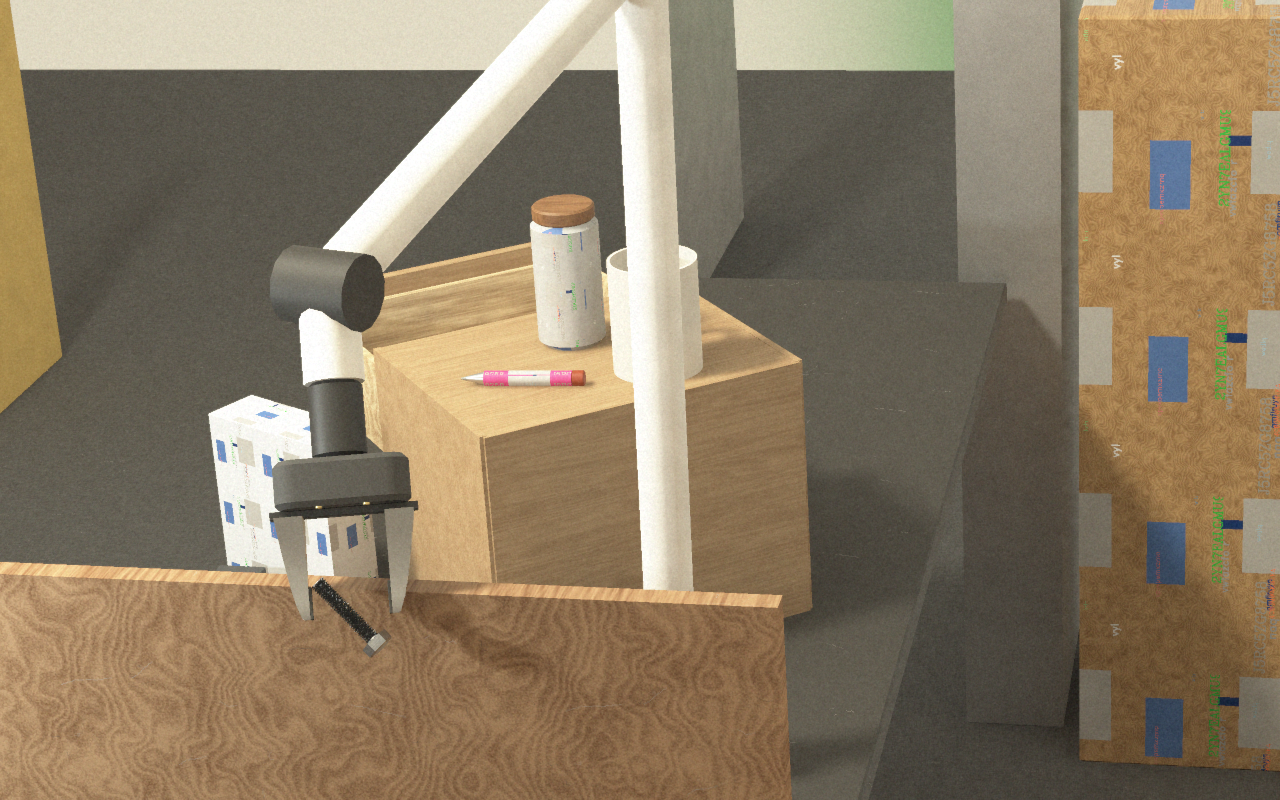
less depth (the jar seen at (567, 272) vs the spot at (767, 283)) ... the jar seen at (567, 272)
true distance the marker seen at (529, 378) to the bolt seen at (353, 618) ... 0.70 m
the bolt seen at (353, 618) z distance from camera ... 2.02 m
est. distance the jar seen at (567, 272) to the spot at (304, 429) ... 0.31 m
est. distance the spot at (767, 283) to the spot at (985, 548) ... 0.48 m
